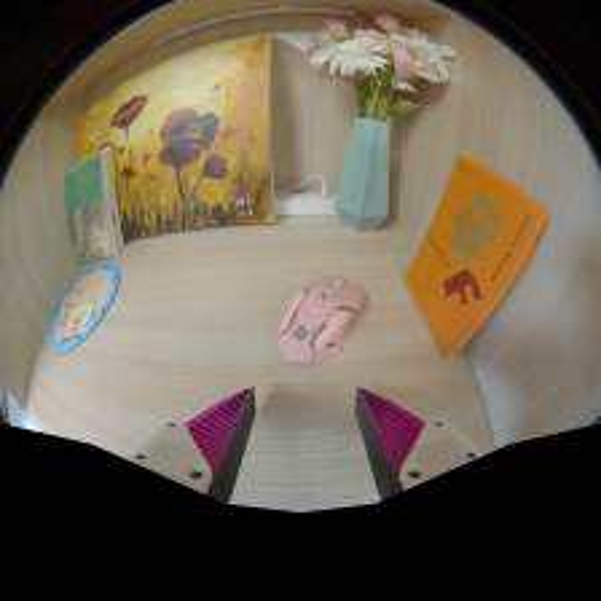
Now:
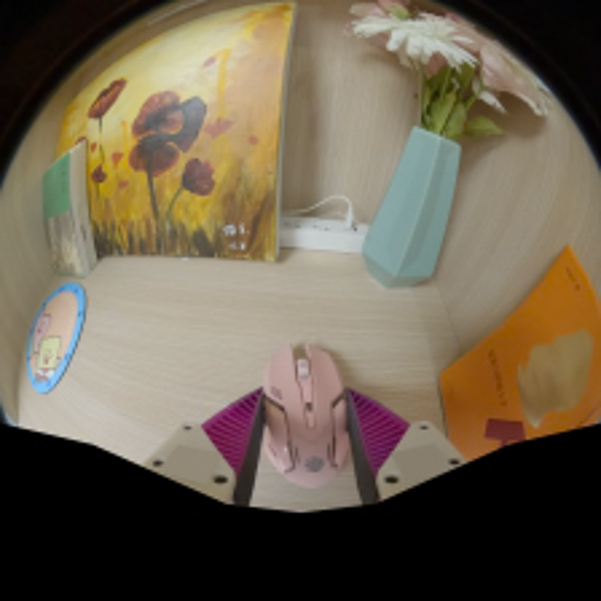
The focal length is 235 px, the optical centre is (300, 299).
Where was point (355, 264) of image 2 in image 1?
[332, 221]
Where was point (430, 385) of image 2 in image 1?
[399, 283]
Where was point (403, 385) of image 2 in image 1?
[377, 283]
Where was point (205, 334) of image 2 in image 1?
[229, 267]
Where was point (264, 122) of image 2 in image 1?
[259, 127]
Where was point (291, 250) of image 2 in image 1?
[283, 217]
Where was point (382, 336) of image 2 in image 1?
[356, 257]
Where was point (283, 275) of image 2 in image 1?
[280, 230]
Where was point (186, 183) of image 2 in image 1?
[207, 172]
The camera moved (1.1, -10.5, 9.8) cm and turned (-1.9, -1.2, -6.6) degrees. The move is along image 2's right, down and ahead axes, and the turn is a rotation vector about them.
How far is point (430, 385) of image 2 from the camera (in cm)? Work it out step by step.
Same point in image 1: (399, 283)
Lens distortion: too large to triangulate
Depth ≈ 20.6 cm
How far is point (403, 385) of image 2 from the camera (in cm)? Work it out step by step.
Same point in image 1: (377, 283)
Lens distortion: too large to triangulate
Depth ≈ 20.6 cm
